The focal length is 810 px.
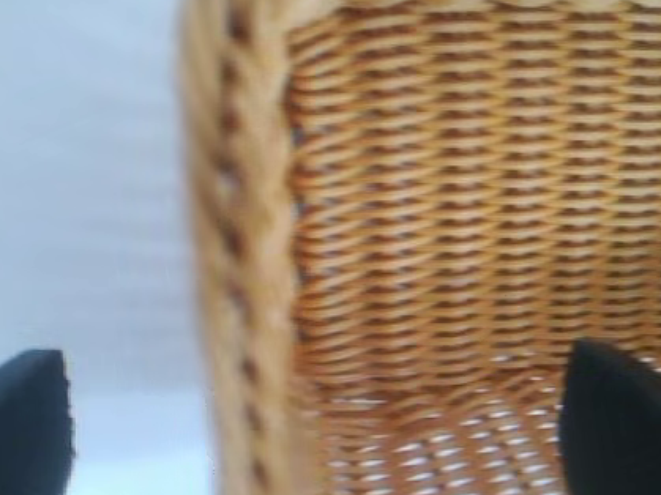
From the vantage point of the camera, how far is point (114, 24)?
21.1 centimetres

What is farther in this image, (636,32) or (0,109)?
(636,32)

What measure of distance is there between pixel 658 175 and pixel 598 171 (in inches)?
0.94

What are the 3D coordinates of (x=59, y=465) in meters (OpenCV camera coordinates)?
(-0.039, 0.032, 0.119)

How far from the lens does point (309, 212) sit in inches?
9.44

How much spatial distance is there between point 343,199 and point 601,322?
108mm

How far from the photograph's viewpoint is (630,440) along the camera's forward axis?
10.3 centimetres

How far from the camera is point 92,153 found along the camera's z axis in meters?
0.222

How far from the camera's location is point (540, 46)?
9.53 inches

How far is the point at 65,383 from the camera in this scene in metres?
0.122

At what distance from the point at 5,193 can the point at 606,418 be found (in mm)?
170

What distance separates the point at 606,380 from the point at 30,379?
76 mm

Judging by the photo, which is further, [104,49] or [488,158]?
[488,158]

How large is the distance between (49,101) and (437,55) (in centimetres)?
10.7

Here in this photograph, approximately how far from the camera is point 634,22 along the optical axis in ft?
0.812

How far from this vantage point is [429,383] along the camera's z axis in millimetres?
275

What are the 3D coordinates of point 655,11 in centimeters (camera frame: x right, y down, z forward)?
(9.8, -7.1, 24.7)

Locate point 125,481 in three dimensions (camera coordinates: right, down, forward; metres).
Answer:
(-0.066, 0.075, 0.263)

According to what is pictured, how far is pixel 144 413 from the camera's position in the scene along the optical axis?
25.6 centimetres

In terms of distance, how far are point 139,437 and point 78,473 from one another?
0.022 m
